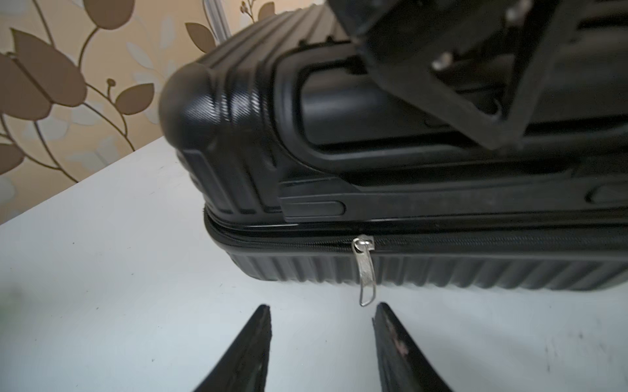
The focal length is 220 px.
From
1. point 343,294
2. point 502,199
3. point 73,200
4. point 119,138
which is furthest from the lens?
point 119,138

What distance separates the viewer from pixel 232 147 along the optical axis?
5.10 inches

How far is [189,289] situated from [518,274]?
34.3cm

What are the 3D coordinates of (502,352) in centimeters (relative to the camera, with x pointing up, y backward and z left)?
(-12.9, -19.1, -16.4)

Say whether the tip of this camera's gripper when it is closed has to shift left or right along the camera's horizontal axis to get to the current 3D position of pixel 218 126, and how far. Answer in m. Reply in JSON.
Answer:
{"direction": "left", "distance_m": 0.056}

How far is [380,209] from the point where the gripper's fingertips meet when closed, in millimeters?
74

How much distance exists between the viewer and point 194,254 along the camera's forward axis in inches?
12.11

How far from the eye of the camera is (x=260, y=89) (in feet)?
0.390

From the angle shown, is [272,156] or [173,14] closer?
[272,156]

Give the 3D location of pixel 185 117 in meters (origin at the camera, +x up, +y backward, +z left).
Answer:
(0.041, -0.127, 0.074)

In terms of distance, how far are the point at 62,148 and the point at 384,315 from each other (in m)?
0.725

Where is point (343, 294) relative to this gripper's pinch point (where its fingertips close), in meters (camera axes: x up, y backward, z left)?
(-0.052, -0.147, -0.032)

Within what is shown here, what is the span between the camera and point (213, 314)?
246 millimetres

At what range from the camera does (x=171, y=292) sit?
0.887 feet

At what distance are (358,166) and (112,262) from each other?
38.4 centimetres

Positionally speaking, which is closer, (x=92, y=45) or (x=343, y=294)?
(x=343, y=294)

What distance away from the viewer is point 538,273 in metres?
0.187

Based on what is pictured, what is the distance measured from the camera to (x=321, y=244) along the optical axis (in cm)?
16.2

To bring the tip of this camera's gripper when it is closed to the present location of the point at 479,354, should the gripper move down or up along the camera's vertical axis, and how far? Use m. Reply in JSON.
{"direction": "down", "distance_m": 0.081}

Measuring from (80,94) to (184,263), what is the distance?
0.488 m

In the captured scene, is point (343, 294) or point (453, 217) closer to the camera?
point (453, 217)

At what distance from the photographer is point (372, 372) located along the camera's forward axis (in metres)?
0.193

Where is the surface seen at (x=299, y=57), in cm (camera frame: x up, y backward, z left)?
(7.4, -12.6, 0.9)

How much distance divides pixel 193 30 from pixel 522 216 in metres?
0.845

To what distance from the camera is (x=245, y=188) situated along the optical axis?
0.147 metres

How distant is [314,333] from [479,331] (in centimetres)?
15.4

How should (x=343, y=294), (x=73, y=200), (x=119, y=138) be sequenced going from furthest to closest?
(x=119, y=138), (x=73, y=200), (x=343, y=294)
